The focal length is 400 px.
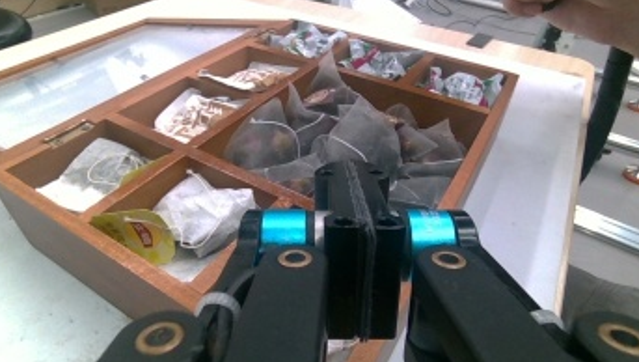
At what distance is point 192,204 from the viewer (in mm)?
172

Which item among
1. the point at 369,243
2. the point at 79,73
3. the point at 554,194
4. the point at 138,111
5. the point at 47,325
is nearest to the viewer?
the point at 369,243

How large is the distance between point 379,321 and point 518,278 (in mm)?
159

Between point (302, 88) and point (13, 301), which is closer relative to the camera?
point (13, 301)

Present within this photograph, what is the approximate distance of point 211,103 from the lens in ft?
0.829

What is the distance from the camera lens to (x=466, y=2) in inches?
104.74

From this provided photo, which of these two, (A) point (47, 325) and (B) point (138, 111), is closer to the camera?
(A) point (47, 325)

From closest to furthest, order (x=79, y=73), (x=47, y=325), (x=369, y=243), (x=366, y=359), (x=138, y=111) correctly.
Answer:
1. (x=369, y=243)
2. (x=366, y=359)
3. (x=47, y=325)
4. (x=138, y=111)
5. (x=79, y=73)

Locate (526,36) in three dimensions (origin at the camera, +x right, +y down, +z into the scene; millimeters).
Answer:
(1125, -786, 2224)

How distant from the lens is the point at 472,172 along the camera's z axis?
0.659 ft

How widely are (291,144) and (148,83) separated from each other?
113mm

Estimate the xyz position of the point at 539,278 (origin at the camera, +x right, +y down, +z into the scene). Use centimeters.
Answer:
(11.7, 5.2, 21.4)

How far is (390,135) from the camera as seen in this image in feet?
0.709

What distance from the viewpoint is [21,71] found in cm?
34.3

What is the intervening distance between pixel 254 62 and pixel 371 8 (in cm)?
215.5

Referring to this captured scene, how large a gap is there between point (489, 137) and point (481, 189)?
0.056 metres

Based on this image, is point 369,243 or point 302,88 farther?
point 302,88

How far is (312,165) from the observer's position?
0.193 m

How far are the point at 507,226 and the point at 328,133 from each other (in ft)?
0.403

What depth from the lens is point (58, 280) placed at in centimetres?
20.0

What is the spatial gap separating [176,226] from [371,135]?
108 mm

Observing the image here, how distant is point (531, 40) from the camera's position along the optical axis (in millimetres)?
2191

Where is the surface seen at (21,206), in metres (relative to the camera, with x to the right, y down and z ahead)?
(-0.136, 0.011, 0.180)
